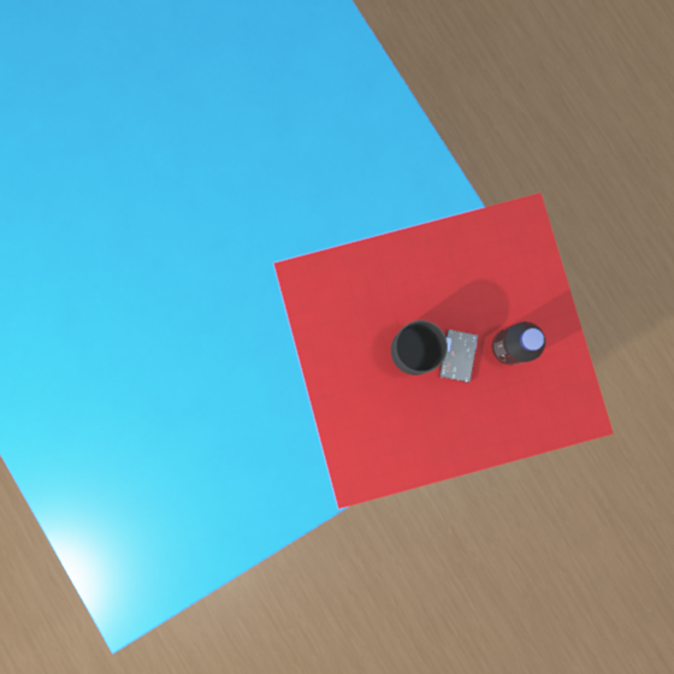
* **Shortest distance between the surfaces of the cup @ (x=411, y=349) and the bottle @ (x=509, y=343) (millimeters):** 83
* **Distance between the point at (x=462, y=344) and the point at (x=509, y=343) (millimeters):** 100
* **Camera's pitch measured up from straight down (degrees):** 5
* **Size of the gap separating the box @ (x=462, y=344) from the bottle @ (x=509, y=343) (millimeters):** 26
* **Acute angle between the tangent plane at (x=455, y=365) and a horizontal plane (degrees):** 0
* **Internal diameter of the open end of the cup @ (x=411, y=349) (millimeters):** 73
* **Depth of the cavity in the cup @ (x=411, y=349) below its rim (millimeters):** 79
